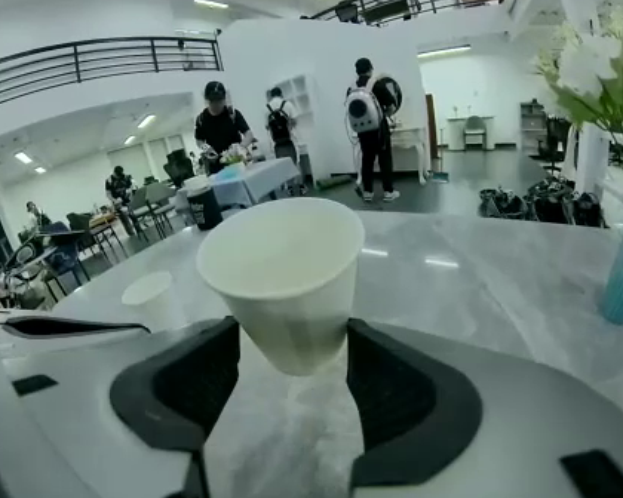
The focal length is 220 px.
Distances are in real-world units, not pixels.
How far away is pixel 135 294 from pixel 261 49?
15.752 ft

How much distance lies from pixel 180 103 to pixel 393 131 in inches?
177.68

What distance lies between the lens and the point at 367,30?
237.1 cm

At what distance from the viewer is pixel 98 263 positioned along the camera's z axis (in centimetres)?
254.1

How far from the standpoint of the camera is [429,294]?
27.3cm

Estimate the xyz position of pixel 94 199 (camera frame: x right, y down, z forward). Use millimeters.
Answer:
(-6171, -1186, 4619)

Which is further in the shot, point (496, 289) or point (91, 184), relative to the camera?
point (91, 184)

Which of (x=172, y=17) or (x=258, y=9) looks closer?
(x=172, y=17)

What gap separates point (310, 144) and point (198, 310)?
3640 millimetres

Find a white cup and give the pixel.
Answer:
(282,276)

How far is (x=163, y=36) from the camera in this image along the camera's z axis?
271.7cm

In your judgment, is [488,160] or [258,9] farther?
[258,9]

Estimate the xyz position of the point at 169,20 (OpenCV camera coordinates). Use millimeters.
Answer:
(-3067, -4916, 2768)

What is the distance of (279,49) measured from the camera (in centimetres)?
299.1

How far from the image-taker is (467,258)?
0.31 meters

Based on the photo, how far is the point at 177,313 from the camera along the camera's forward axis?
0.895 feet

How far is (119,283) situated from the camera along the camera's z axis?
1.376 ft

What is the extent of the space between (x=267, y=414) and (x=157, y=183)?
345.2 cm
